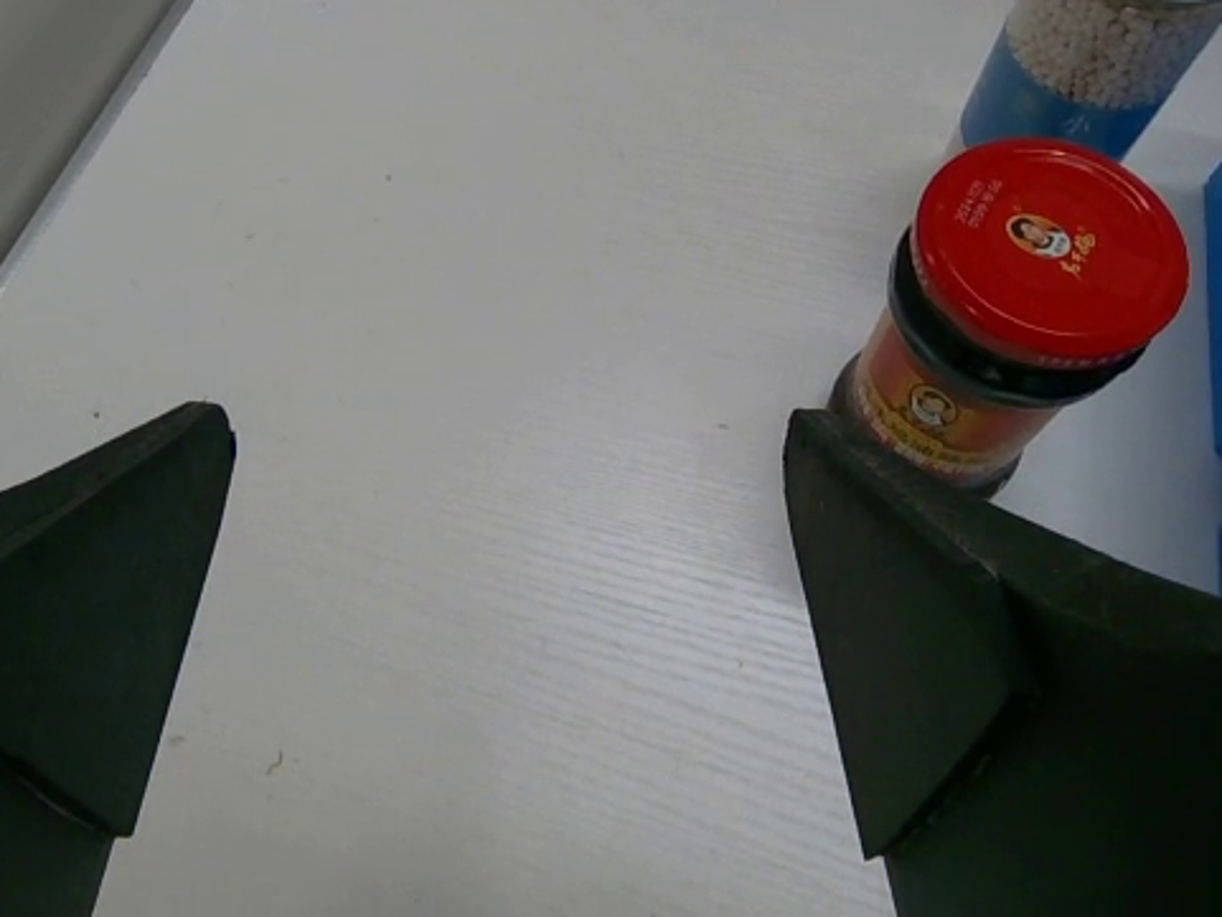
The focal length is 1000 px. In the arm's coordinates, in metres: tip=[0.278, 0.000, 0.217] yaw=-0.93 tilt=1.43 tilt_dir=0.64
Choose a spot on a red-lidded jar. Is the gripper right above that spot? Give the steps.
Red-lidded jar: at (1040, 267)
Where the gripper would land: (536, 697)
Error right in the picture ~ 0.128 m
Error up in the picture ~ 0.075 m
Picture right, in the arm's axes = (cos(yaw), sin(yaw)) = (cos(-0.93), sin(-0.93)) = (0.598, -0.802)
Picture up, in the arm's axes = (-sin(yaw), cos(yaw)) = (0.802, 0.598)
Move = error right * picture right + error up * picture up = 0.128 * (0.598, -0.802) + 0.075 * (0.802, 0.598) = (0.137, -0.058) m
Target = tip + move = (0.278, 0.000) + (0.137, -0.058) = (0.415, -0.058) m
Distance to move = sqrt(0.137**2 + (-0.058)**2) = 0.149 m
Lined up (within 0.02 m)? 0.149 >= 0.02, so no
